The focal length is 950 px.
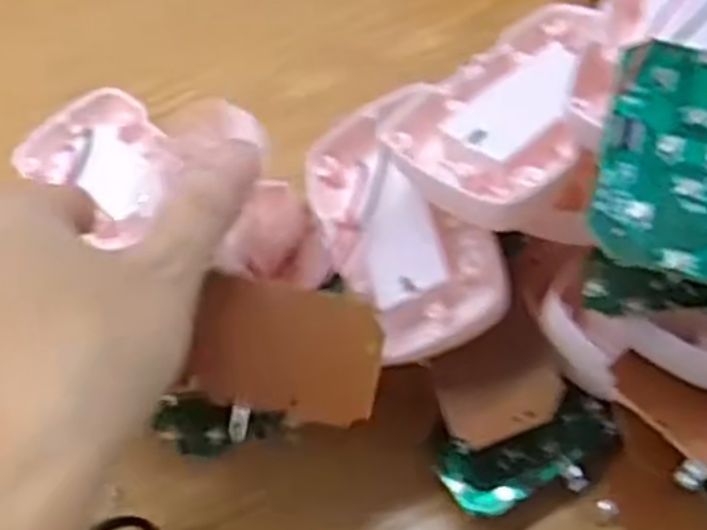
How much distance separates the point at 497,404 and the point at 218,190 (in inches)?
4.41

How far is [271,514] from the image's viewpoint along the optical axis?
1.073 ft

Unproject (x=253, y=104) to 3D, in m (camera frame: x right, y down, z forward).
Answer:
(-0.044, -0.070, 0.422)

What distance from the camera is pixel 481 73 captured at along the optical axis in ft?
0.976

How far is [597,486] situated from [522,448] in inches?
1.20

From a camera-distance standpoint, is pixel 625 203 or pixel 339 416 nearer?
pixel 625 203

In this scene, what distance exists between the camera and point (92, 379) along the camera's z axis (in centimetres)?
20.2

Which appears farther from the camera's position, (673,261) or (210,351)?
(210,351)

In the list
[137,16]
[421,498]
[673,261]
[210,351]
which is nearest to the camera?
[673,261]

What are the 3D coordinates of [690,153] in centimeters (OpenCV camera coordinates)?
(8.6, -2.8, 24.1)

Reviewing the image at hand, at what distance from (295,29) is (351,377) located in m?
0.232

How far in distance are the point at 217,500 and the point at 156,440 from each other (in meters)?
0.033

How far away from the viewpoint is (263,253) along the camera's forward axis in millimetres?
345

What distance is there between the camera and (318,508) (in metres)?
0.329

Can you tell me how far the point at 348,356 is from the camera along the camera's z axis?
11.13 inches

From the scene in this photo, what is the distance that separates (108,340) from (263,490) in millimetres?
139

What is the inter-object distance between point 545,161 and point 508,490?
0.375 ft

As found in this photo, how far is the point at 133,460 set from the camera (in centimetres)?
33.9

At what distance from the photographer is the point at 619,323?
28.1cm

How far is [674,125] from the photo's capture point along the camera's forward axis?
246 mm

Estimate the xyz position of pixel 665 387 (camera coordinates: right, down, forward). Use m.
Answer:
(0.091, 0.036, 0.272)

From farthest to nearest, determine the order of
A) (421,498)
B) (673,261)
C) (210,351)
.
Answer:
(421,498), (210,351), (673,261)
